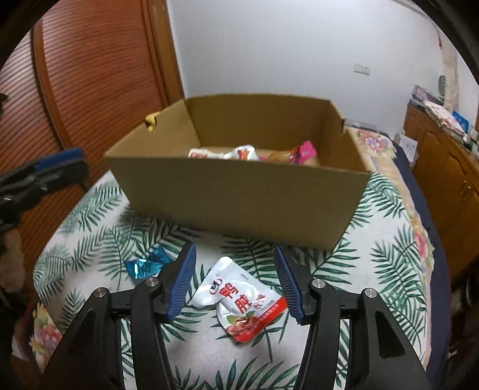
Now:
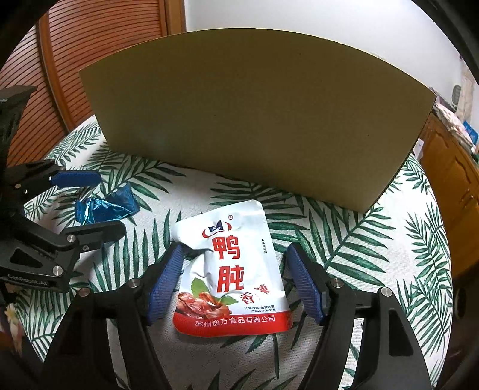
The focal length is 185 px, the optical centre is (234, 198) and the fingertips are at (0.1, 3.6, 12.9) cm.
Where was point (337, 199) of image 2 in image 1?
[308, 245]
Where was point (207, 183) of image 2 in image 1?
[217, 242]
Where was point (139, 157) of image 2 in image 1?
[163, 221]
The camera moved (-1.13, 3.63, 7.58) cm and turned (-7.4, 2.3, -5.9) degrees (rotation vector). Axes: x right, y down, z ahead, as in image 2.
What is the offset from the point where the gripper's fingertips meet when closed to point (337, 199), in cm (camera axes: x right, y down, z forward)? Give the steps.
In image 1: (308, 245)
Lens distortion: too large to triangulate
Depth by eye ~ 13.8 cm
Right of the camera ~ 8.7 cm
Down from the camera ~ 0.1 cm
From the fingertips = (right, down, depth) - fingertips = (8.7, 0.1, 13.8) - (0.1, 3.6, 12.9) = (8.6, -3.5, 0.9) cm
Is that point where the fingertips would close? no
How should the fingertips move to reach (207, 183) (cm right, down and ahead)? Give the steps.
In image 1: (217, 242)
Lens distortion: small
Corrected for the turn = (217, 242) rotated by (7.4, -2.3, 5.9) degrees = (207, 215)
Shift in y = 215 - 183 = 32 px
Pixels from centre = 215 - 198 = 17 px
Depth = (focal length * move down - pixels from centre * move ahead) / shift = (185 * 3.63 - 17 * 7.58) / 32 = (671.55 - 128.86) / 32 = 542.69 / 32 = 17.0 cm
Right of the camera ~ -2.6 cm
Down from the camera ~ -1.5 cm
From the fingertips = (right, down, depth) - fingertips = (-2.6, -1.5, 17.0) - (0.1, 3.6, 12.9) = (-2.7, -5.1, 4.1) cm
Is that point where the fingertips would close? no
